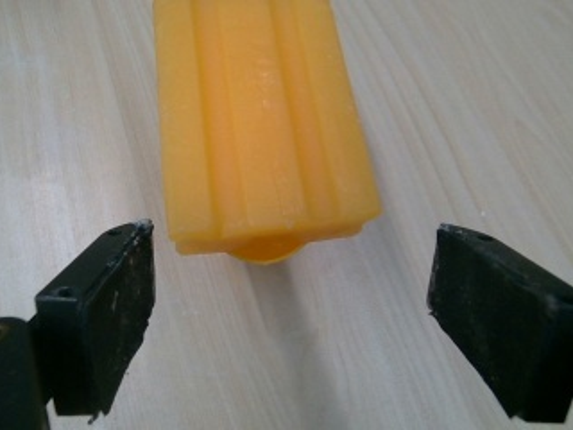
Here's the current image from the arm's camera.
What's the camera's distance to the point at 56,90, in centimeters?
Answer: about 22.6 centimeters
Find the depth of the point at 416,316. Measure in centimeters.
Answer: about 21.1 centimeters
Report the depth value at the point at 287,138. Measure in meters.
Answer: about 0.135 meters
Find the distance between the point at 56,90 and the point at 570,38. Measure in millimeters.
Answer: about 347 millimeters
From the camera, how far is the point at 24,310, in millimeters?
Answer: about 184 millimeters
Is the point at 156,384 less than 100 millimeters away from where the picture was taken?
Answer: nope
